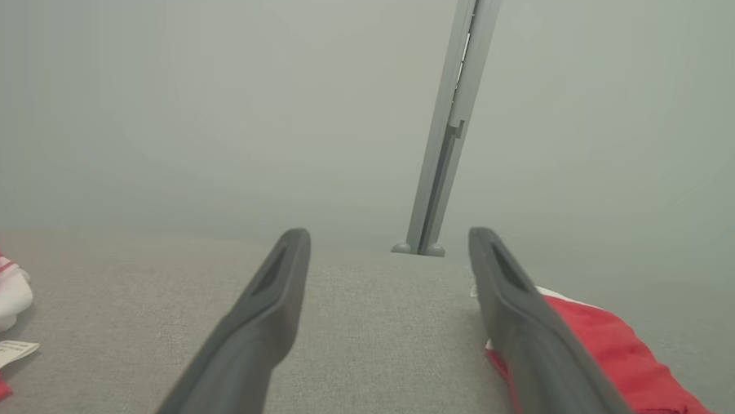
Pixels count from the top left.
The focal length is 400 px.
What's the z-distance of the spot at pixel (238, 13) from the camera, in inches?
23.5

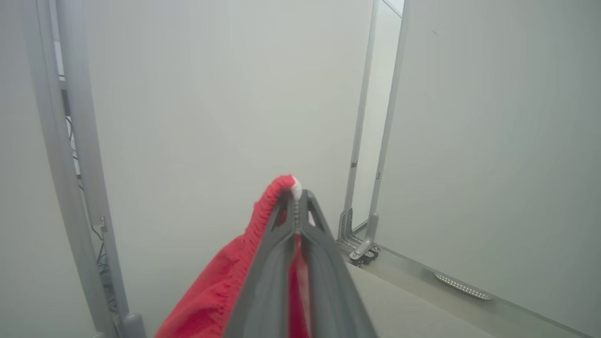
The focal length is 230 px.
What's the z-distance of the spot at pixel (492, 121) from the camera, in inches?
30.5

